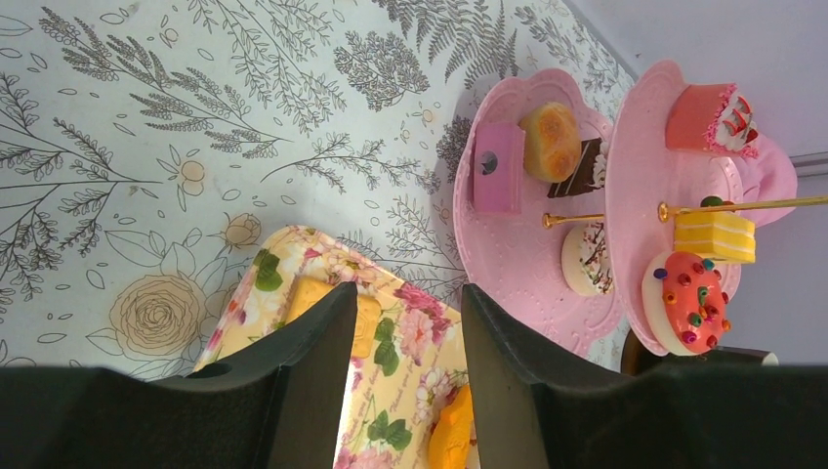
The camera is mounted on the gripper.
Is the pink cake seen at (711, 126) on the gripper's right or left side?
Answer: Right
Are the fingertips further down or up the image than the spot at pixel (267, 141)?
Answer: Down
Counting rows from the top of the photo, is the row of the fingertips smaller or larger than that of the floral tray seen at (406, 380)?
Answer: Smaller
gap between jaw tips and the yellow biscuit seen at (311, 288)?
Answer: Around 10.0cm
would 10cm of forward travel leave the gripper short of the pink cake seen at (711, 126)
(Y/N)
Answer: Y
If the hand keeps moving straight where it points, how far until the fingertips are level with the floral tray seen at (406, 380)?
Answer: Around 2.6cm
